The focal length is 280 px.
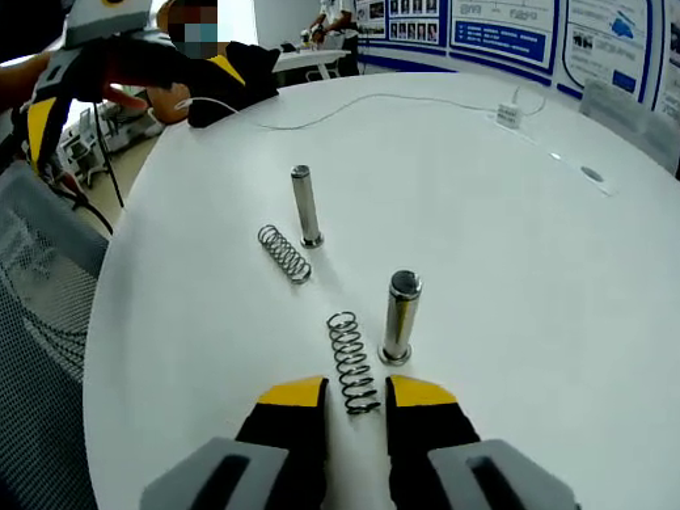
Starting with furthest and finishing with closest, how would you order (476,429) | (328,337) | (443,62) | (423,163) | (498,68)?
(443,62) > (498,68) > (423,163) > (328,337) > (476,429)

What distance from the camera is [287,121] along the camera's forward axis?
1.345 feet

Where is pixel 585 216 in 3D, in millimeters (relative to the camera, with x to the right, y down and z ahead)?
(245, -37, 195)

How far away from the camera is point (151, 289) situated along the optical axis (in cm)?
17.6

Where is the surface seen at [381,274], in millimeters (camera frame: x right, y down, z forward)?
(26, 12, 171)

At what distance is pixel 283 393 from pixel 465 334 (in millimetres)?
99

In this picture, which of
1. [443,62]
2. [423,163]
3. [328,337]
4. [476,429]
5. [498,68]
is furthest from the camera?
[443,62]

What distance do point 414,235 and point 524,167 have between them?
19.9cm

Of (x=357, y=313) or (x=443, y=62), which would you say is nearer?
(x=357, y=313)

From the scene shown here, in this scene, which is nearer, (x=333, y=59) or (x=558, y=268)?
(x=558, y=268)

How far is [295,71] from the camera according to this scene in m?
2.015

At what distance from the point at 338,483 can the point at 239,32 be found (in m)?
4.820

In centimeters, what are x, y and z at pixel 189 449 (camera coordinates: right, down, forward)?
(-7.8, 9.8, 9.8)

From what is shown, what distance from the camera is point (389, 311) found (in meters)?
0.101

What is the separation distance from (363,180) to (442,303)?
146 millimetres

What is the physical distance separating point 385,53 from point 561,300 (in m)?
4.071

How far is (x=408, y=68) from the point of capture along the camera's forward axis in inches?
111.15

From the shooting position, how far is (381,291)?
16.2 centimetres

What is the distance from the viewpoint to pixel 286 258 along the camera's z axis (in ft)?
0.581

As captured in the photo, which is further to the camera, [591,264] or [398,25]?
[398,25]

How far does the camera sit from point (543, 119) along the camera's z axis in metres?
0.420

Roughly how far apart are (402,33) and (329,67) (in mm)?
1518

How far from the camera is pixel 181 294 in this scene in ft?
0.561
